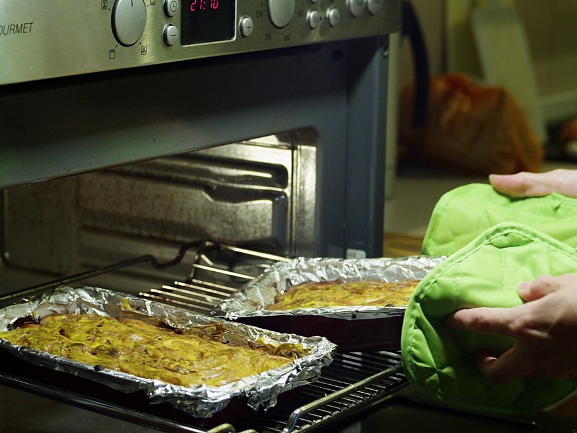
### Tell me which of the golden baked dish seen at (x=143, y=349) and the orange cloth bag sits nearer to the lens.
The golden baked dish is closer.

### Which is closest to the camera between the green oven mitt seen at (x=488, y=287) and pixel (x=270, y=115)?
The green oven mitt seen at (x=488, y=287) is nearer the lens.

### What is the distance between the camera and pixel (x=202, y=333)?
1.15 meters or so.

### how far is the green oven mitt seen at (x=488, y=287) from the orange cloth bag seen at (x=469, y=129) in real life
The distance is about 1.02 meters.

